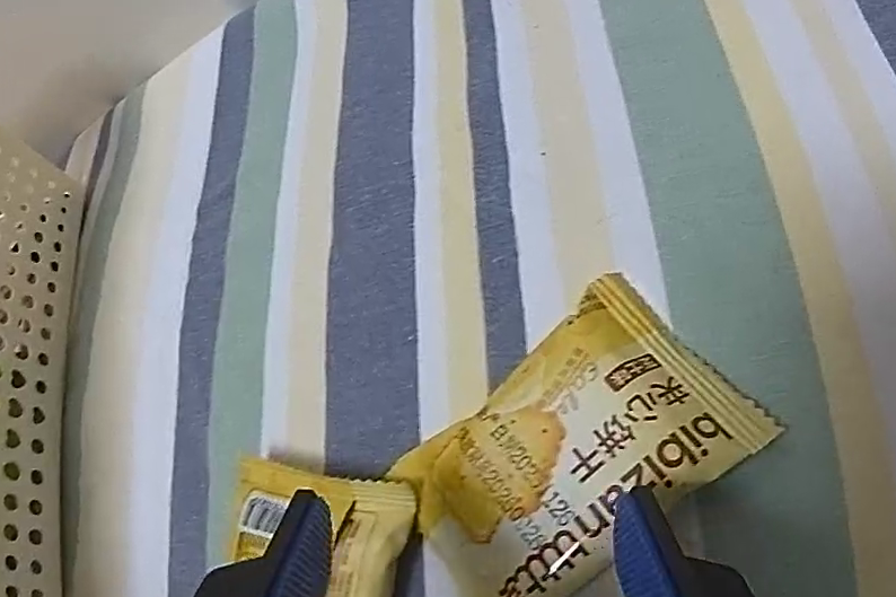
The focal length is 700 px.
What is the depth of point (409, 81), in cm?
21.5
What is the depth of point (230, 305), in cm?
21.5
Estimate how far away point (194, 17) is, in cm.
27.9
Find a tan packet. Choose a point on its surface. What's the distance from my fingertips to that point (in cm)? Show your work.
Where the fingertips would meet: pixel (478, 520), depth: about 12.9 cm
Tan packet: pixel (609, 404), depth: about 13.5 cm
Ahead = object depth - fingertip depth = 13.5 - 12.9 = 0.6 cm
Right of the fingertips: about 2.6 cm
Down from the fingertips: about -2.1 cm
Distance = sqrt(ahead^2 + right^2 + down^2) = sqrt(0.6^2 + 2.6^2 + (-2.1)^2) = 3.4 cm
